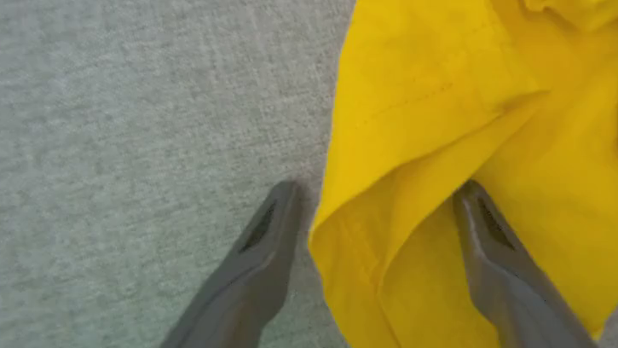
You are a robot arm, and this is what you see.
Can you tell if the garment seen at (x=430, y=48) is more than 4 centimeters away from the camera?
Yes
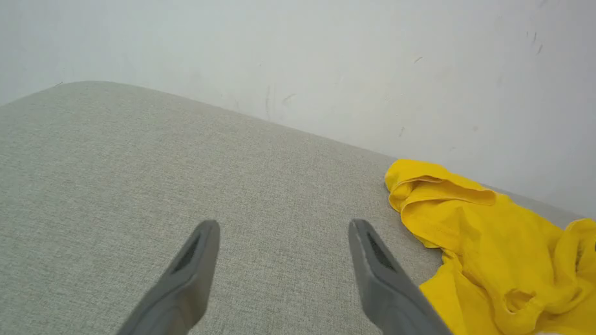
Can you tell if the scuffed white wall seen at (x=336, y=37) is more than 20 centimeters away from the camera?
Yes
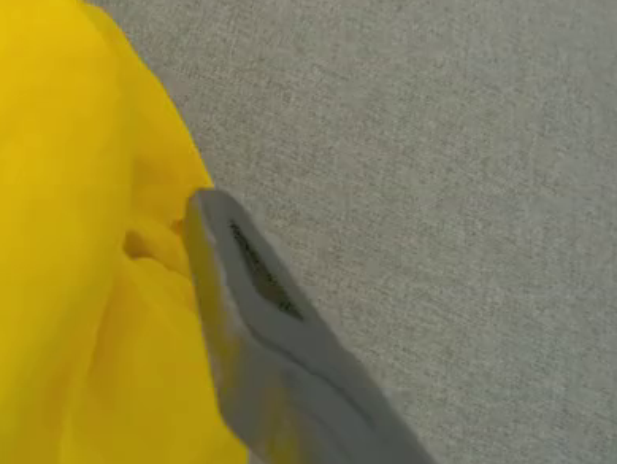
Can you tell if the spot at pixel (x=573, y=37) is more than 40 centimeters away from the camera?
No
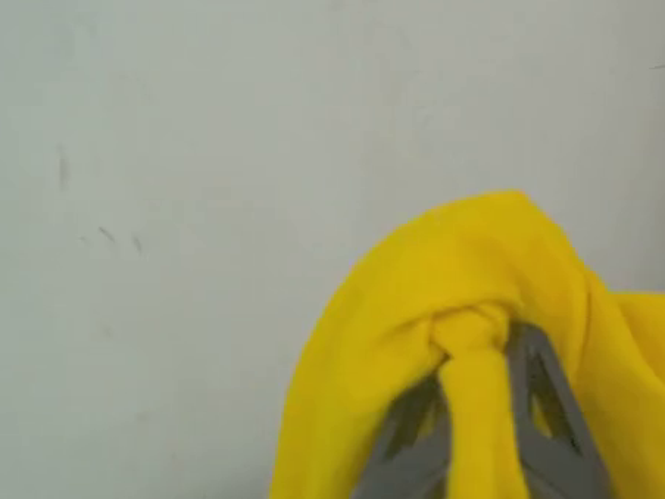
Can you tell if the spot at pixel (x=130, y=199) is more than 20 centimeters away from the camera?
Yes
